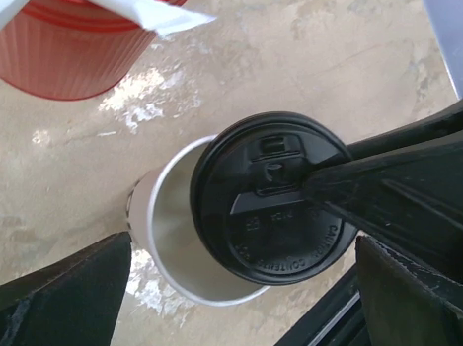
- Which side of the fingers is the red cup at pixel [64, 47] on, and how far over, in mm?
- left by 77 millimeters
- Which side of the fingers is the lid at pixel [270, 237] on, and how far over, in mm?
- right by 12 millimeters
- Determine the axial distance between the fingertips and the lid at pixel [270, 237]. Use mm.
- around 25 millimeters
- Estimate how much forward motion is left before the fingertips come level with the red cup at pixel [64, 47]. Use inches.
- around 2.8 inches
